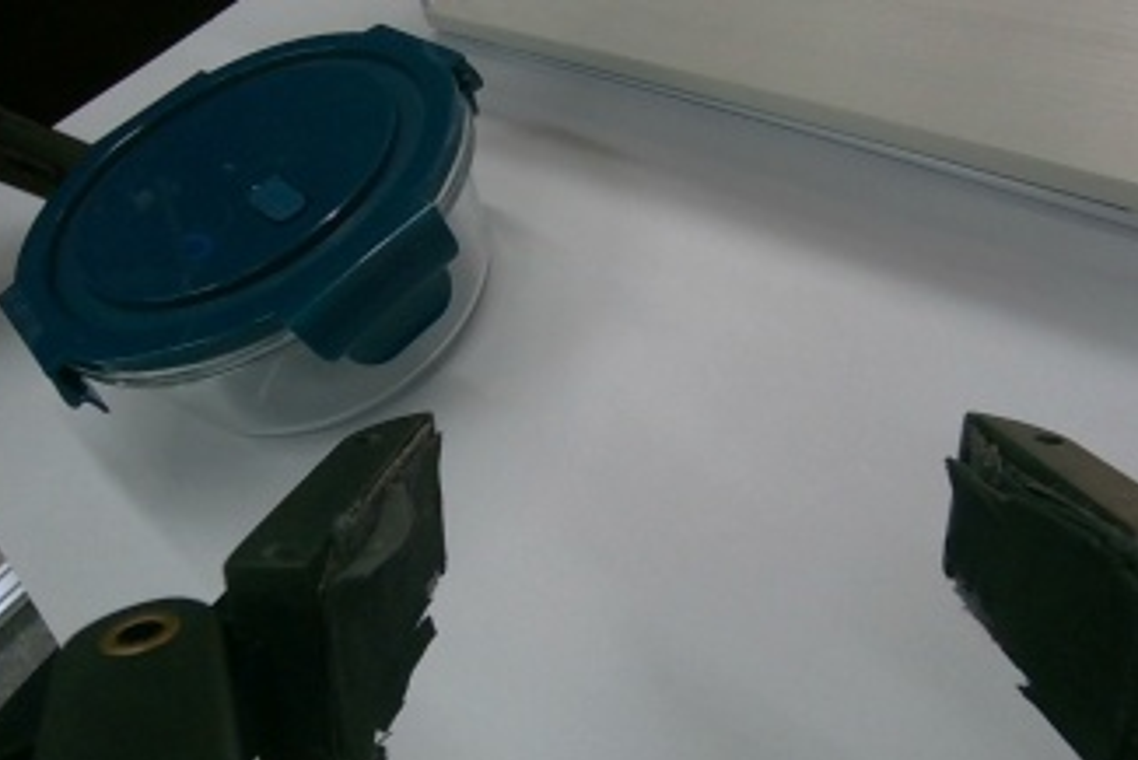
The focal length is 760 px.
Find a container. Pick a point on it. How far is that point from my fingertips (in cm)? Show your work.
Where the fingertips would meet: pixel (692, 464), depth ~ 11.2 cm
Container: pixel (260, 225), depth ~ 21.3 cm
Ahead = object depth - fingertip depth = 21.3 - 11.2 = 10.1 cm
Right of the fingertips ~ -11.3 cm
Down from the fingertips ~ -6.1 cm
Straight-line distance = sqrt(ahead**2 + right**2 + down**2) = sqrt(10.1**2 + (-11.3)**2 + (-6.1)**2) = 16.3 cm
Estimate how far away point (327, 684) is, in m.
0.067
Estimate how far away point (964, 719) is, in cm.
16.8
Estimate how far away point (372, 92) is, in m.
0.238
